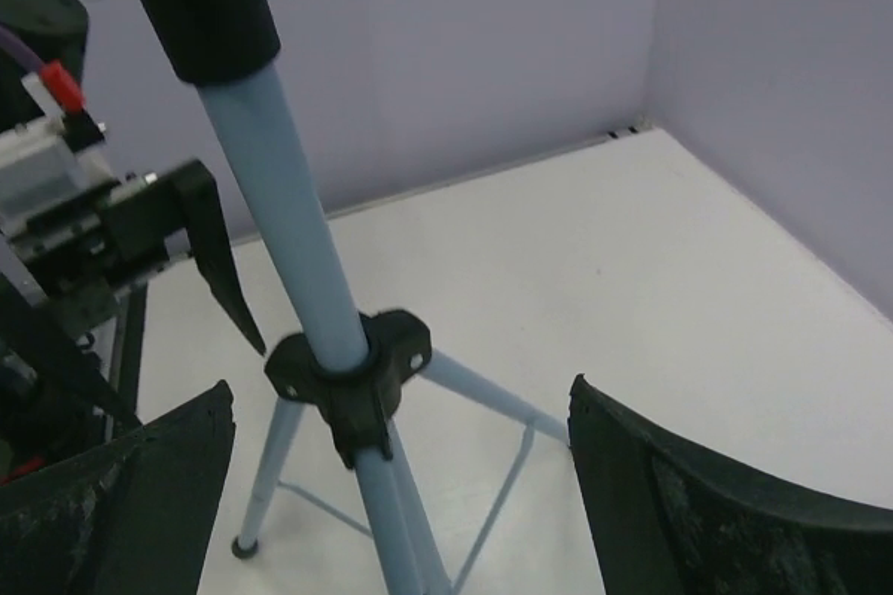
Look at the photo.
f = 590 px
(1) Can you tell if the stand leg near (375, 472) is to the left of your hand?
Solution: Yes
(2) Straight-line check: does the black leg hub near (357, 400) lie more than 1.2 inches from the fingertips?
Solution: Yes
